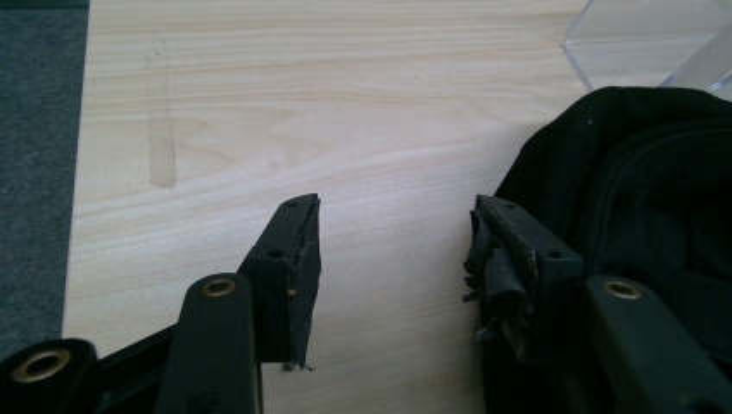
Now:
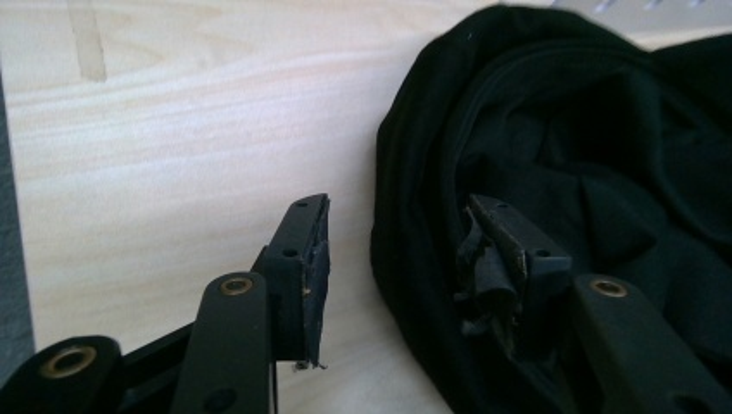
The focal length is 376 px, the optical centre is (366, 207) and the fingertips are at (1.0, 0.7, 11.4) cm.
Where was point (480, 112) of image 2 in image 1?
[612, 208]
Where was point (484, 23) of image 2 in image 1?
[601, 107]
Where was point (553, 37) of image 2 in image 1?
[678, 119]
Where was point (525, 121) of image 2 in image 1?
[659, 220]
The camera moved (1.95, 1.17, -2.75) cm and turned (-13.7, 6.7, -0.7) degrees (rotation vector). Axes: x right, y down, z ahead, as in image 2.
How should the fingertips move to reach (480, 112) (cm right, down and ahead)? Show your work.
Match in image 1: (612, 208)
Lens distortion: small
Without the rotation = (612, 208) rotated by (13.7, -6.7, 0.7) degrees = (559, 122)
Disparity in x = 559 − 480 = 79 px
Pixels from centre = 559 − 366 = 193 px
Depth = (focal length × move right − pixels from centre × move ahead) ÷ disparity = (376 × 1.95 − 193 × (-2.75)) ÷ 79 = (733.2 − (-530.75)) ÷ 79 = 1263.95 ÷ 79 = 16.0 cm
Right of the camera = (x − centre x) × depth ÷ focal length = (480 − 366) × 16.0 ÷ 376 = 4.9 cm
Down from the camera = (y − centre y) × depth ÷ focal length = (112 − 207) × 16.0 ÷ 376 = -4.0 cm
Offset = (right, down, depth) − fingertips = (4.9, -4.0, 16.0) − (1.0, 0.7, 11.4) = (3.9, -4.7, 4.6) cm
Between the fingers? no
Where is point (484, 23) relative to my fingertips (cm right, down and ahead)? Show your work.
Match in image 1: (601, 107)
Lens distortion: small
Without the rotation = (601, 107) rotated by (13.7, -6.7, 0.7) degrees = (564, 16)
Disparity in x = 564 − 484 = 80 px
Pixels from centre = 564 − 366 = 198 px
Depth = (focal length × move right − pixels from centre × move ahead) ÷ disparity = (376 × 1.95 − 198 × (-2.75)) ÷ 80 = (733.2 − (-544.5)) ÷ 80 = 1277.7 ÷ 80 = 16.0 cm
Right of the camera = (x − centre x) × depth ÷ focal length = (484 − 366) × 16.0 ÷ 376 = 5.0 cm
Down from the camera = (y − centre y) × depth ÷ focal length = (23 − 207) × 16.0 ÷ 376 = -7.8 cm
Offset = (right, down, depth) − fingertips = (5.0, -7.8, 16.0) − (1.0, 0.7, 11.4) = (4.0, -8.5, 4.6) cm
Between the fingers? no
